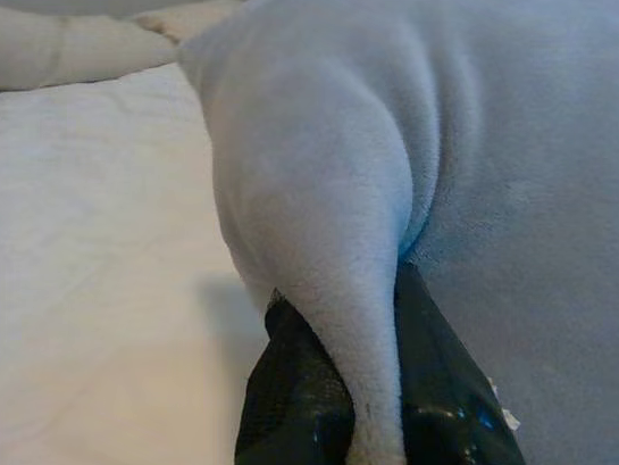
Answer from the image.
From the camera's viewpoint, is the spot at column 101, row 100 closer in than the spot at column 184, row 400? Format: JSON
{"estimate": false}

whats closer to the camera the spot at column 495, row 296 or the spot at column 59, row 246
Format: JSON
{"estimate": "spot at column 495, row 296"}

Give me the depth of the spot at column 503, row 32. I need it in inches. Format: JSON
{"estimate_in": 4.7}

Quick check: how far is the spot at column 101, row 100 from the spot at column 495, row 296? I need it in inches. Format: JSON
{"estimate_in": 37.7}

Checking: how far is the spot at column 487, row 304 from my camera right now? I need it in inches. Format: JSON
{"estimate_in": 3.6}

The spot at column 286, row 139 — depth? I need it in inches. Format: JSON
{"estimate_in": 3.5}

